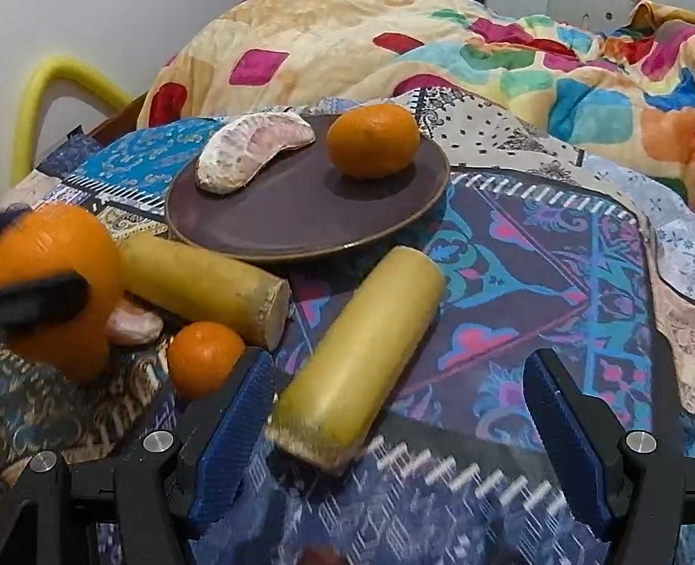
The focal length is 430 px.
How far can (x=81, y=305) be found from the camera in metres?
0.130

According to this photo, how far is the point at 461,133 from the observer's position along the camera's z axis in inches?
16.72

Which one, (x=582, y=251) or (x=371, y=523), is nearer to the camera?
(x=371, y=523)

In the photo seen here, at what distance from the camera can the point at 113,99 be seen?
1239 millimetres

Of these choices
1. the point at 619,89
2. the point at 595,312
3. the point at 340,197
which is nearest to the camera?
the point at 595,312

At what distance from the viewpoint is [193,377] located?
16.5 centimetres

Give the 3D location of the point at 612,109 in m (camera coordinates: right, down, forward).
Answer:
(0.345, -0.226, 0.453)

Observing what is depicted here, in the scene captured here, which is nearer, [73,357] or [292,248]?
[73,357]

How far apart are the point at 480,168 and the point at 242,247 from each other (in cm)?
17.8

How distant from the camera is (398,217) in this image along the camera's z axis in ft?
0.806

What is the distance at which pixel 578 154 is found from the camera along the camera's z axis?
0.430m

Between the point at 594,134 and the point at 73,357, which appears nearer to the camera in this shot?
the point at 73,357

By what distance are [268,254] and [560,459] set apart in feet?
0.617

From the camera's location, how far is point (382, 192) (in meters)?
0.280

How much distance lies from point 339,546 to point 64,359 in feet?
0.405

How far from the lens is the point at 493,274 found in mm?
227

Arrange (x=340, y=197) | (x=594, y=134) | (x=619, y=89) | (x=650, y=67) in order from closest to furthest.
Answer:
1. (x=340, y=197)
2. (x=594, y=134)
3. (x=619, y=89)
4. (x=650, y=67)

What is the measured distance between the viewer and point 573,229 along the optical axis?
245 mm

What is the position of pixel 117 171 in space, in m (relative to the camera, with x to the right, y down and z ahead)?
(-0.224, -0.101, 0.361)

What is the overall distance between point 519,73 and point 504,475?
56.8cm

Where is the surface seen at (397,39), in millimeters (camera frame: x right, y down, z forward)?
(73, -391, 612)

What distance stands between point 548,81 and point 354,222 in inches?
16.37

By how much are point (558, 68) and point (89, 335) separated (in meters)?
0.679
